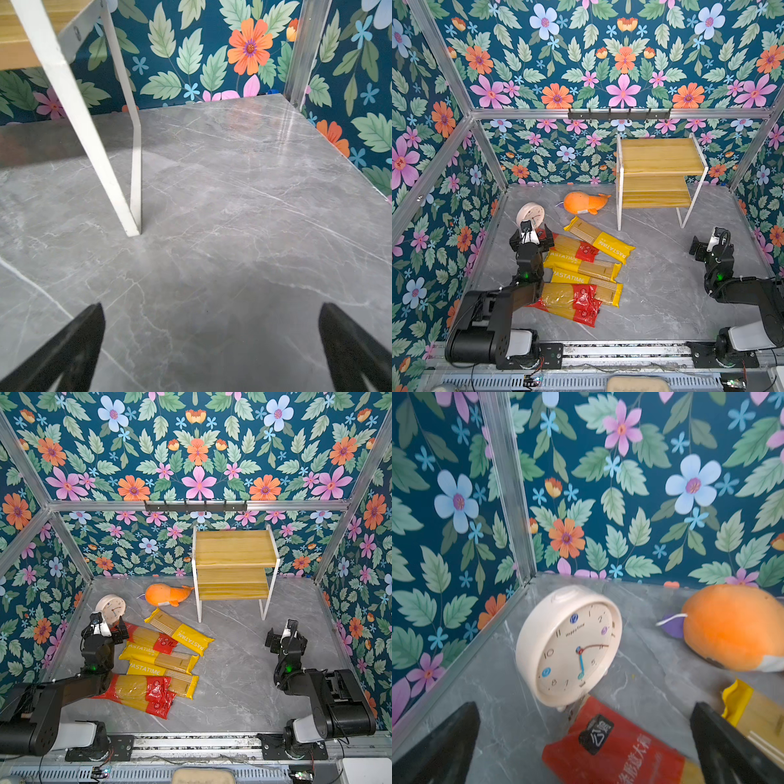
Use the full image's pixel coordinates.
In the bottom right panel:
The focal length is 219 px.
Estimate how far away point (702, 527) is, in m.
0.417
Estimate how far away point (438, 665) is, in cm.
35.8
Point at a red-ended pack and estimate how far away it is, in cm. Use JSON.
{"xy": [611, 751], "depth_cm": 19.1}
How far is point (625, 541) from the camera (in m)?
0.469
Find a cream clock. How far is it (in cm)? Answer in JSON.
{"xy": [570, 644], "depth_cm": 23.3}
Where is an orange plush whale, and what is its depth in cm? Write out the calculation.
Location: (743, 629)
Edge pixels: (758, 671), (772, 595)
Size in pixels = √((772 - 758)² + (671 - 595)²) = 77 px
Real size ≈ 8.5 cm
Depth = focal length · real size / size in pixels = 219 · 8.5 / 77 = 24.2 cm
